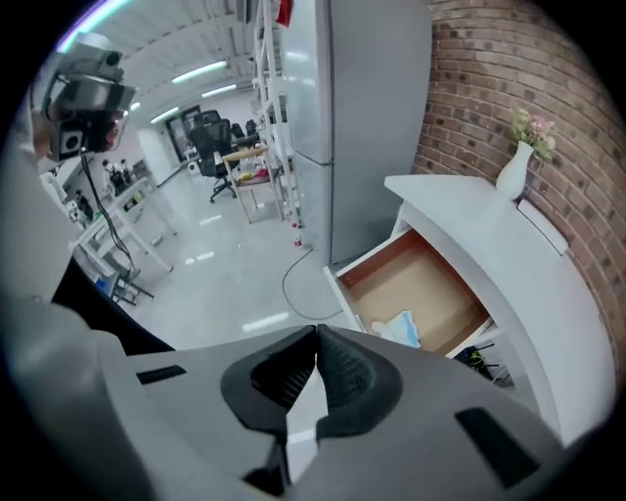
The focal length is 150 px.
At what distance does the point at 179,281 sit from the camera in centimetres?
109.9

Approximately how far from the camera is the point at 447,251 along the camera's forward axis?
0.24 meters

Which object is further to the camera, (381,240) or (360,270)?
(381,240)

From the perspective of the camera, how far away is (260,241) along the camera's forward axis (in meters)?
1.37

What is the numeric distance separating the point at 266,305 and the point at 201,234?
1.29m

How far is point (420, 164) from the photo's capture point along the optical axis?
2.393 ft

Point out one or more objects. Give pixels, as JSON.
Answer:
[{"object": "white vase", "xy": [514, 171]}]

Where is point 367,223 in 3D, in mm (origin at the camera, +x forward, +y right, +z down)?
(940, 355, -179)

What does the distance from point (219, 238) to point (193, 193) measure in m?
2.03

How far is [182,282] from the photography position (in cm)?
109.4

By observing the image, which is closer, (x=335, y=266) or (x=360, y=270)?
(x=360, y=270)

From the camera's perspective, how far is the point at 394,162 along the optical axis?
2.197 feet

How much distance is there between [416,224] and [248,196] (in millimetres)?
2186

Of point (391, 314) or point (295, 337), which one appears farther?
point (391, 314)

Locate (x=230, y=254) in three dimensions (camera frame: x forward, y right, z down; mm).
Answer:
(1278, -775, 39)

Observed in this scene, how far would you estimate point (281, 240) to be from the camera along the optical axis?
1.36 meters

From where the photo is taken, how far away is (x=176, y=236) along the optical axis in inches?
61.12

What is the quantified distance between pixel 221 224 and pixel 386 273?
1.81 meters
